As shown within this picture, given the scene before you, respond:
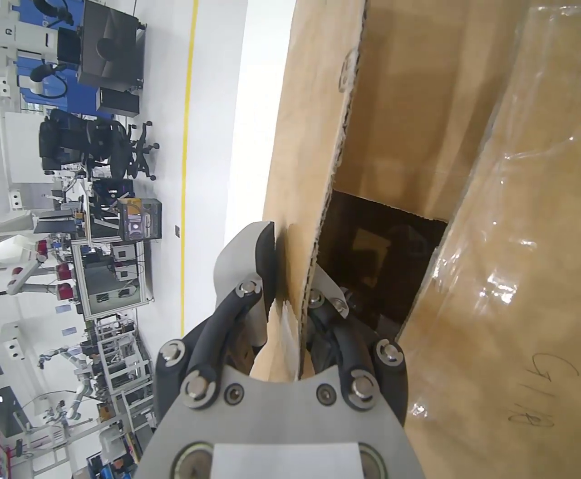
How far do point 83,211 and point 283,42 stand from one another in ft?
10.50

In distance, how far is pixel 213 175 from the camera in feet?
5.58

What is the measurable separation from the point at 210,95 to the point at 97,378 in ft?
15.88

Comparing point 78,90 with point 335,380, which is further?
point 78,90

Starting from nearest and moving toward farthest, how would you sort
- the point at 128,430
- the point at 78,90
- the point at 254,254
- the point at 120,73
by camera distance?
the point at 254,254 → the point at 120,73 → the point at 78,90 → the point at 128,430

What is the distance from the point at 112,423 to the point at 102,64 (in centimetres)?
546.6

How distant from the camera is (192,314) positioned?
7.519ft

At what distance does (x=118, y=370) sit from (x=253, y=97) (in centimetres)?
508.7

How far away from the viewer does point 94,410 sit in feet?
12.28

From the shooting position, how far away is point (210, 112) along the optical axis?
5.343ft

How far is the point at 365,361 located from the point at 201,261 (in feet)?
6.90

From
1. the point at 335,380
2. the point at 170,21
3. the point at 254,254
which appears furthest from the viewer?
the point at 170,21

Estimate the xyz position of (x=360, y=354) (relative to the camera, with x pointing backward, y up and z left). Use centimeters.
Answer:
(-6.7, -3.5, -2.4)

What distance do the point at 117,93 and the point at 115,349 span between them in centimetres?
431.3

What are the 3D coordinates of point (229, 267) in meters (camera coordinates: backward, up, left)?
(-0.106, -0.013, 0.026)

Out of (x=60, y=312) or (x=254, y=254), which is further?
(x=60, y=312)

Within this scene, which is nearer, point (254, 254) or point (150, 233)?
point (254, 254)

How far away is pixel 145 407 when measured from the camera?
12.225 ft

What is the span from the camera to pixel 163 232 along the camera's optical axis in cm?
259.7

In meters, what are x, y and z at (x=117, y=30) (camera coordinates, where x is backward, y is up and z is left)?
(-2.259, 2.471, 1.932)

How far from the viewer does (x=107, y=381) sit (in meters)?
3.42

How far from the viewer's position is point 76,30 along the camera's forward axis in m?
2.19

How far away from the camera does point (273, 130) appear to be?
374 millimetres
